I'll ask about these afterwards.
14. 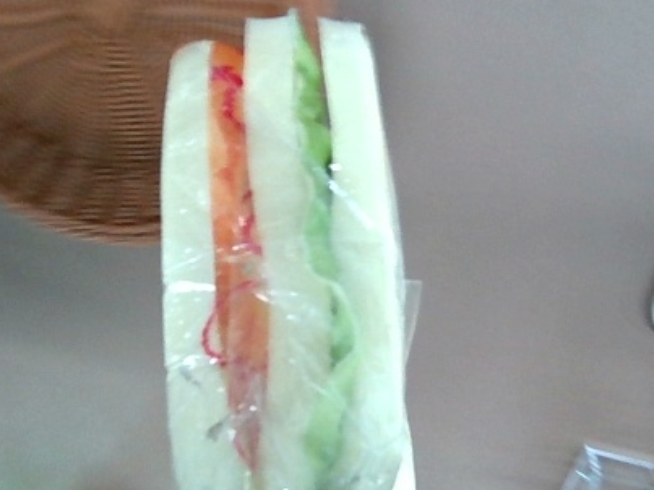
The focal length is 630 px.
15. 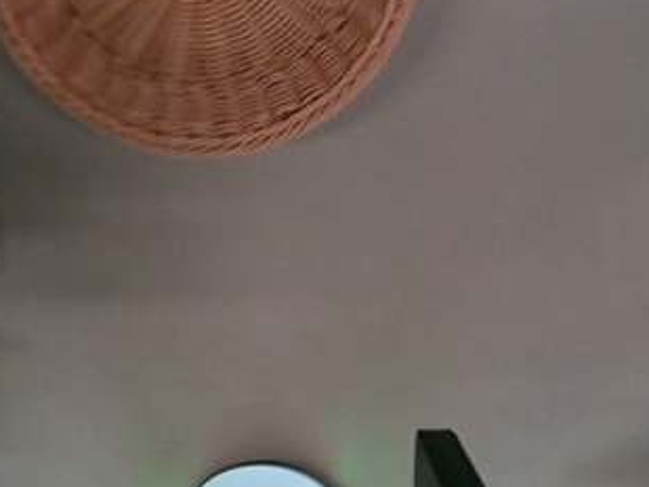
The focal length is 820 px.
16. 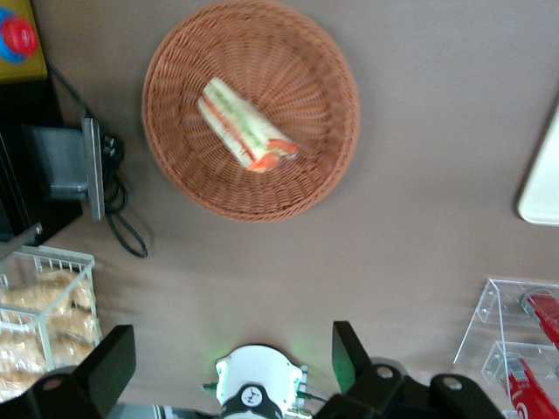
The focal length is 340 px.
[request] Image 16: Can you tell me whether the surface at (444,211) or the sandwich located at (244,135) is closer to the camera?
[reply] Going with the sandwich located at (244,135).
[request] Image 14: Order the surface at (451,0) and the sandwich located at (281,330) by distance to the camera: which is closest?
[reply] The sandwich located at (281,330) is in front.
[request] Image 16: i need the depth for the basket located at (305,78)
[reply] The basket located at (305,78) sits about 46.7 centimeters away.
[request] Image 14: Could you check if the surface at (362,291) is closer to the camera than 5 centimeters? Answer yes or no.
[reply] no
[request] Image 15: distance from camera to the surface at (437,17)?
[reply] I'd estimate 56.9 centimeters.
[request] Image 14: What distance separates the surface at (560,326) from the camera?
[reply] Depth: 46.8 centimeters.
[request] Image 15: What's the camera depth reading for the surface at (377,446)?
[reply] Roughly 75.1 centimeters from the viewpoint.
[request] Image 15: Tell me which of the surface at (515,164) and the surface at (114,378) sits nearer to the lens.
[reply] It looks like the surface at (515,164) is nearer.
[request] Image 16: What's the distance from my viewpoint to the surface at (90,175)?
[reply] Depth: 49.3 centimeters.
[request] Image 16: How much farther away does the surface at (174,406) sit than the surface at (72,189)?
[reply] Roughly 31.5 centimeters farther from the camera.
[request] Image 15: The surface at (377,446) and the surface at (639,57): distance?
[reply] It comes to 39.9 centimeters.
